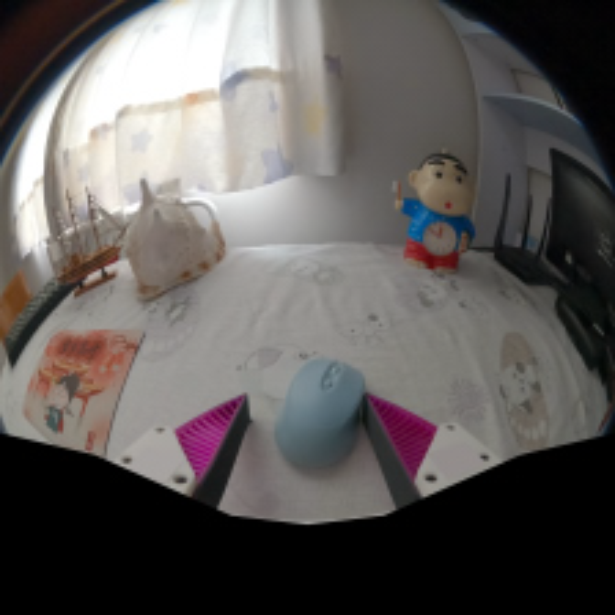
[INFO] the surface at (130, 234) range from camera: 32.2 cm
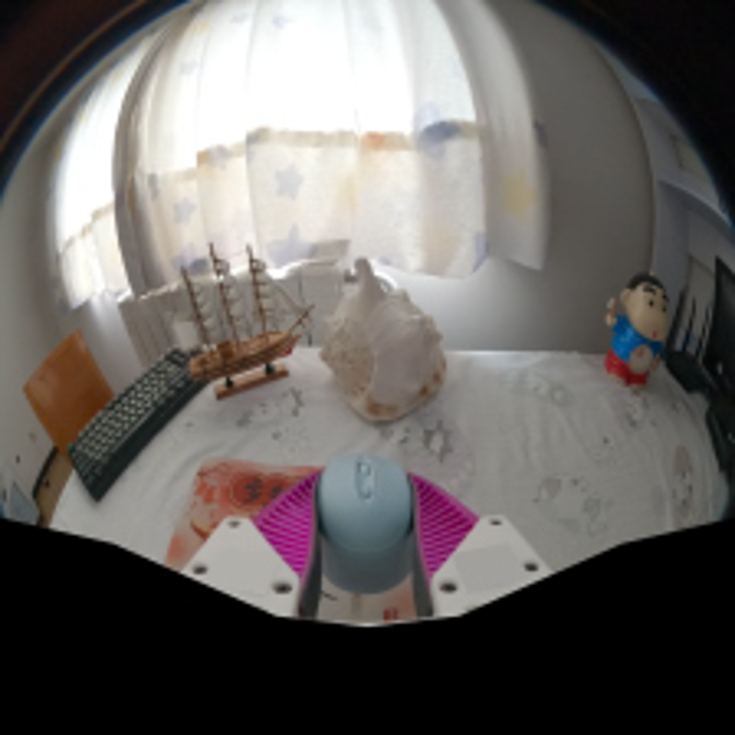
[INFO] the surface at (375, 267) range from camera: 62.2 cm
